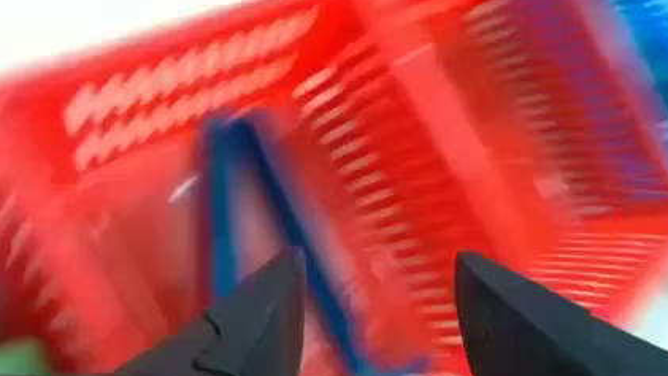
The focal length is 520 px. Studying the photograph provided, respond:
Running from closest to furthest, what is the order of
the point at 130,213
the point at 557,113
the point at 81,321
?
the point at 81,321 → the point at 130,213 → the point at 557,113

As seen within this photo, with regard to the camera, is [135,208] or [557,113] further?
[557,113]

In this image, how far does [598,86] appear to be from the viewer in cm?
23.1

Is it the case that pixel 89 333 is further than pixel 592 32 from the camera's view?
No

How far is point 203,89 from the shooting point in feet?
0.555

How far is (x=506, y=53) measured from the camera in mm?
260

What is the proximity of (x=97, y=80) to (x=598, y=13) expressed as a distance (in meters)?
0.206

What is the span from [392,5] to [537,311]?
151 mm

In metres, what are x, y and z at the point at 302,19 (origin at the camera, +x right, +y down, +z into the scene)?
(-0.011, -0.056, 0.171)

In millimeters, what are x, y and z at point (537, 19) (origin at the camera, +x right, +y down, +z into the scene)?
(96, -79, 240)

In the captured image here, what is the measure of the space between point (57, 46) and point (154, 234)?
0.244ft

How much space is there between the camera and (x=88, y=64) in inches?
5.01

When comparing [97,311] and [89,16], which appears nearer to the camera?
[97,311]

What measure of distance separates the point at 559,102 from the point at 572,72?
1.7 cm

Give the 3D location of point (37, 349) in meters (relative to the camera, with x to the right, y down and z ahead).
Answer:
(-0.080, 0.044, 0.138)

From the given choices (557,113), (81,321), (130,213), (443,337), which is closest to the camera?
(81,321)

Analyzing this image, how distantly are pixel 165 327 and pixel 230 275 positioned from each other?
0.027 meters

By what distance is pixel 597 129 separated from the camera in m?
0.241

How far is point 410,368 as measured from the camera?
0.656 ft

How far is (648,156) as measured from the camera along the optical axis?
226mm

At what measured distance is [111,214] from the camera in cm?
17.1

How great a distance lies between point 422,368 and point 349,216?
0.216ft

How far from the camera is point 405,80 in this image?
7.28 inches
